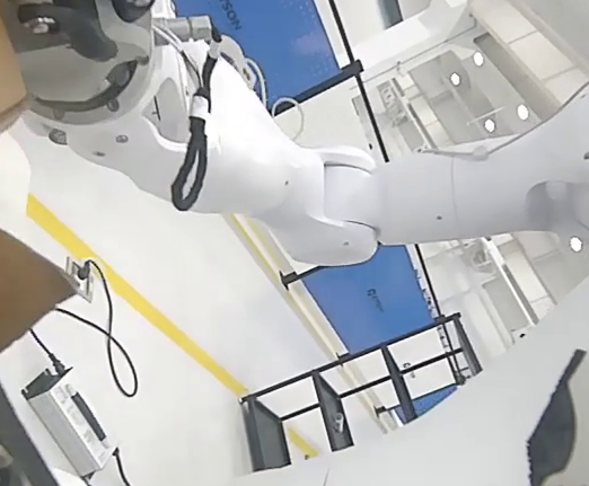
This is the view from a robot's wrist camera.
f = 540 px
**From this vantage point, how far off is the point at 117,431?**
about 153cm

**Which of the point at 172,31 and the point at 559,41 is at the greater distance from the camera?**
the point at 559,41

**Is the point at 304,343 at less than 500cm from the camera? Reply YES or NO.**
YES

